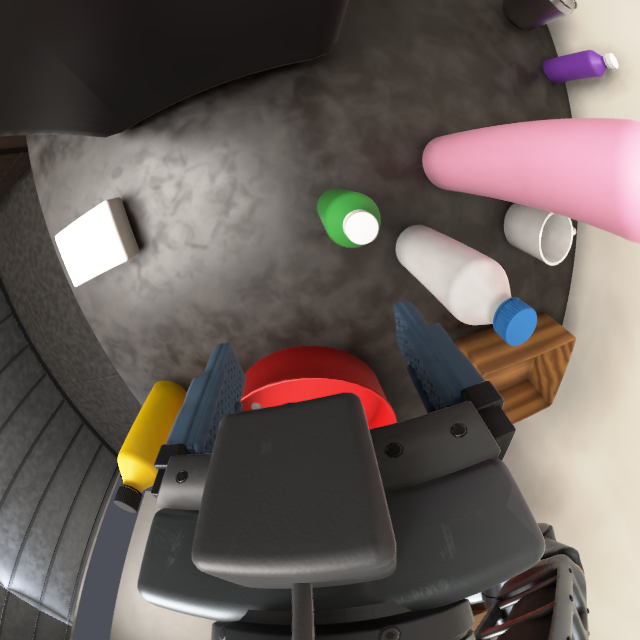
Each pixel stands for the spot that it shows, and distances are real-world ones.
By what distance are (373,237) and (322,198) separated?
0.123m

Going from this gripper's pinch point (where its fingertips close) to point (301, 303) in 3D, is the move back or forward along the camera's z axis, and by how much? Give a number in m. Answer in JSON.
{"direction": "forward", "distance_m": 0.227}

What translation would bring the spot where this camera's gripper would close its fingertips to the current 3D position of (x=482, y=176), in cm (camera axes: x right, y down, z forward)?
(14.5, -13.9, 3.2)

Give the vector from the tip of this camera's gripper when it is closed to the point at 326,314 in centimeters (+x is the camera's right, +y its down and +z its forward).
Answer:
(1.2, -2.1, 23.8)

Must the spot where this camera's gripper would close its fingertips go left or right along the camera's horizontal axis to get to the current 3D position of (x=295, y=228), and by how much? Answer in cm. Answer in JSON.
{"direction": "left", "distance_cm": 2.8}

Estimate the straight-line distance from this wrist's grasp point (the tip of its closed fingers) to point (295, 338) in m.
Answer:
0.257

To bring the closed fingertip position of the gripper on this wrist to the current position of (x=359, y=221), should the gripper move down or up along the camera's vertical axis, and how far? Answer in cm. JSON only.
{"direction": "up", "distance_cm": 8.1}

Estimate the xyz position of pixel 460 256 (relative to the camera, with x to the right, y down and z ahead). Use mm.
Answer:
(123, -56, 216)

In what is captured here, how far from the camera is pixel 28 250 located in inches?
42.05

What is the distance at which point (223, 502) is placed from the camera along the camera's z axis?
37 millimetres

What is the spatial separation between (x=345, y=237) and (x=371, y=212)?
29 millimetres

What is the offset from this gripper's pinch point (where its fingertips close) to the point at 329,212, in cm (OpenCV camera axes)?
(1.0, -9.9, 5.1)

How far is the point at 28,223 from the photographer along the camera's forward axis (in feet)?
3.235

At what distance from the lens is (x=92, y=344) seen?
56.99 inches

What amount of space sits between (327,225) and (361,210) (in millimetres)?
38

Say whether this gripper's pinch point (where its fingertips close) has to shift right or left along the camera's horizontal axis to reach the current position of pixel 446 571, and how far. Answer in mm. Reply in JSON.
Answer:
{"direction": "right", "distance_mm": 26}

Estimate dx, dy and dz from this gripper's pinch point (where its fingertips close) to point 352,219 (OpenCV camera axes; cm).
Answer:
(2.5, -8.2, 2.2)

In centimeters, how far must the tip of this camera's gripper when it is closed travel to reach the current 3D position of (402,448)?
10.1

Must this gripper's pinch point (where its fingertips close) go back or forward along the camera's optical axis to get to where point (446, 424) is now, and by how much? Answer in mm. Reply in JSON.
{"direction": "back", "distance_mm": 94}

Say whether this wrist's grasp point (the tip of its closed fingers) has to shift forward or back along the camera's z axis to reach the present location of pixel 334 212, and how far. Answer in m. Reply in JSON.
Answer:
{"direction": "forward", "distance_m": 0.048}
